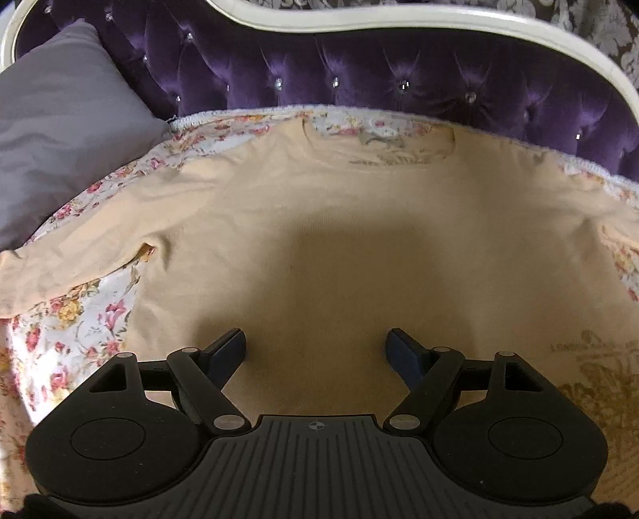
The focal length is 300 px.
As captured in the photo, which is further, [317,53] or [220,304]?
[317,53]

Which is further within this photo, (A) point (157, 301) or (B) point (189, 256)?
(B) point (189, 256)

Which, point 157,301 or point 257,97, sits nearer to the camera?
point 157,301

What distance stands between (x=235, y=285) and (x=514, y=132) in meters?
0.397

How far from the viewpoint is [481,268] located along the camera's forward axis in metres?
0.175

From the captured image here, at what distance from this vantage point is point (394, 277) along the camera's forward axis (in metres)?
0.177

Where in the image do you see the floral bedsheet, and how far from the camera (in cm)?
(80,319), 17.4 cm

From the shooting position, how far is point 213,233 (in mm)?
215

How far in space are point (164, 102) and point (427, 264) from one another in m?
0.500

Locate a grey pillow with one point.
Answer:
(60, 139)

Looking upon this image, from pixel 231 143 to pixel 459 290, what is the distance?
0.290 metres

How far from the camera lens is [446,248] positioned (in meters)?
0.188

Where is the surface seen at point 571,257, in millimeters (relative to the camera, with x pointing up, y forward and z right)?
(9, 173, 204)

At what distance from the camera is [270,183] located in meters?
0.250

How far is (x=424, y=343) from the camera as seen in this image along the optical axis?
0.482 feet

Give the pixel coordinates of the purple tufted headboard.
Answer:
(359, 76)

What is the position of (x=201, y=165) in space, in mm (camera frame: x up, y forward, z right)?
(108, 284, -118)

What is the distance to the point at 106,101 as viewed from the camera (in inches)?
11.33

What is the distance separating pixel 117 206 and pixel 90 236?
4.0 centimetres

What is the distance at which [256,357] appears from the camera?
0.150 m

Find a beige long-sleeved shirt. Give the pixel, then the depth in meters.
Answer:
(319, 223), 0.211 meters
